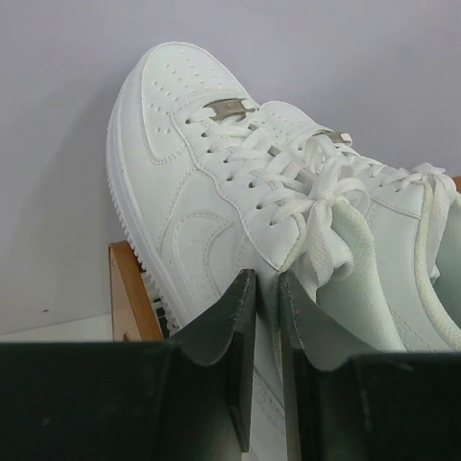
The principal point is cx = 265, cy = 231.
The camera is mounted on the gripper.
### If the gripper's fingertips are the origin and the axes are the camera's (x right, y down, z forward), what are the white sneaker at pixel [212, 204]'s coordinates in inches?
(-1.0, -1.3, 1.1)

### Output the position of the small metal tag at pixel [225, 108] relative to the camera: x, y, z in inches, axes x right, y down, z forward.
(-0.9, -2.8, 8.4)

